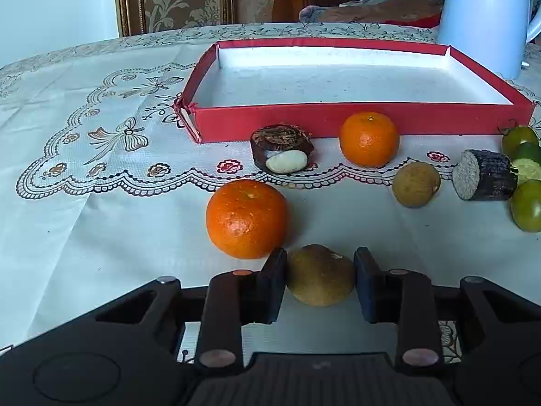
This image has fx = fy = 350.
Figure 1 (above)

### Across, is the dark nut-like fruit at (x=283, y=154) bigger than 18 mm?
yes

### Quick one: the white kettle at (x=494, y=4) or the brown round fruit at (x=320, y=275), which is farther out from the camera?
white kettle

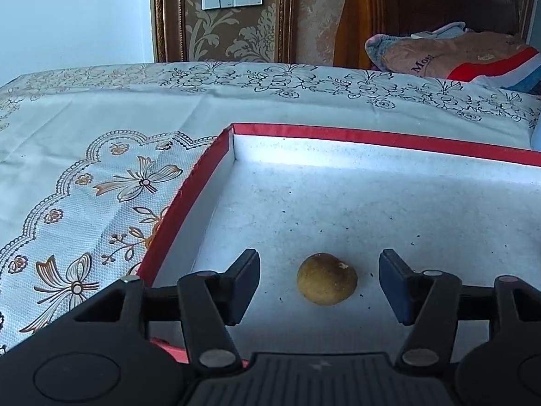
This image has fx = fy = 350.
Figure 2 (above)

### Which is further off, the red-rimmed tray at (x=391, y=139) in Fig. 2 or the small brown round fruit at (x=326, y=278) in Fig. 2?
red-rimmed tray

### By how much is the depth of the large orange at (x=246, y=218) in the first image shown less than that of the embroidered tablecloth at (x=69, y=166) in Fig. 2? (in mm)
107

